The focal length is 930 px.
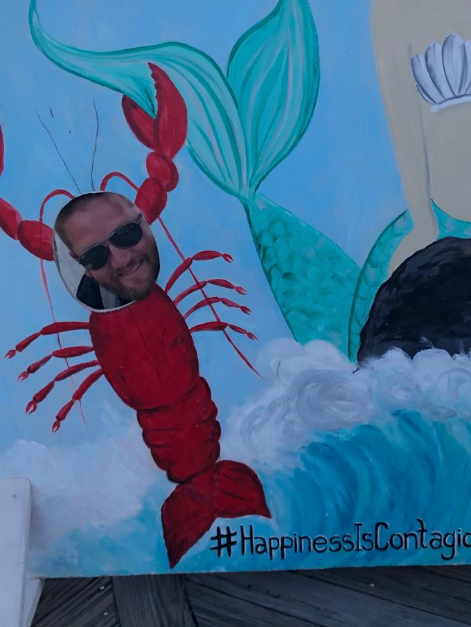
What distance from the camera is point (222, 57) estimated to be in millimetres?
1628

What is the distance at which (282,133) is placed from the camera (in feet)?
5.45

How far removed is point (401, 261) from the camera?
5.64 ft

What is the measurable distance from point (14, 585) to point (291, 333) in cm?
69

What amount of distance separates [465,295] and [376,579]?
654 millimetres

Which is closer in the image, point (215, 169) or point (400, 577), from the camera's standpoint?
point (215, 169)

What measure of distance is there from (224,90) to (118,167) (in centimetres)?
23

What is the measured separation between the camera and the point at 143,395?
5.85 feet

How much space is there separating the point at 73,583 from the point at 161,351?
610 millimetres

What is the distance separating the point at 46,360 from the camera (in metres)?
1.76

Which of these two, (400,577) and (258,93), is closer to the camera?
(258,93)

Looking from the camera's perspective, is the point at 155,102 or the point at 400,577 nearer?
the point at 155,102

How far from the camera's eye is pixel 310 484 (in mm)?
1836

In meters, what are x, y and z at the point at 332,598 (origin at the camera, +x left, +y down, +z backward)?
(-0.20, 0.58, -1.92)

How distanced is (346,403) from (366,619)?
432mm

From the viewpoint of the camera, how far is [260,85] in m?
1.64

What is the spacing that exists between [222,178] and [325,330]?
0.35 meters

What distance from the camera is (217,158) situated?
1670 millimetres

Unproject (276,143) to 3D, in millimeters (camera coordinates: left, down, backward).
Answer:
(-74, -306, -1664)

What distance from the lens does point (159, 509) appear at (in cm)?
184

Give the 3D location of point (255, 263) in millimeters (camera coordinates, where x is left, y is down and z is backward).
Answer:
(-38, -93, -1719)
